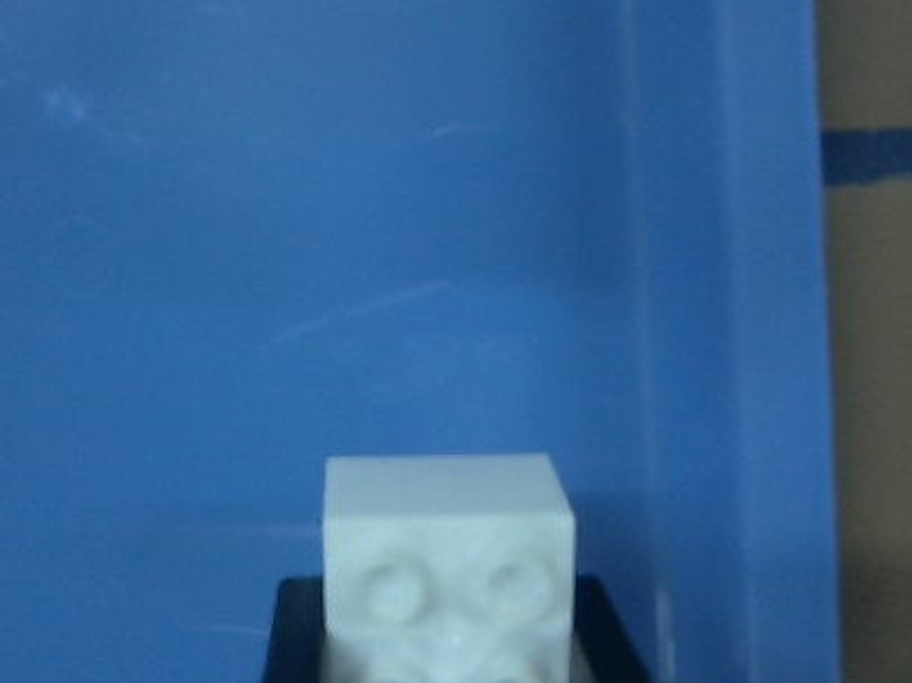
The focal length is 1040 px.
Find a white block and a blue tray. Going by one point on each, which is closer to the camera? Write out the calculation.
White block: at (451, 567), depth ≈ 13.1 cm
Blue tray: at (113, 175), depth ≈ 20.3 cm
Depths: 13.1 < 20.3
Closer to the camera: white block
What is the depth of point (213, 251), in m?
0.202
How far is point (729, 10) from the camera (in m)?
0.159
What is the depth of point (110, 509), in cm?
21.1
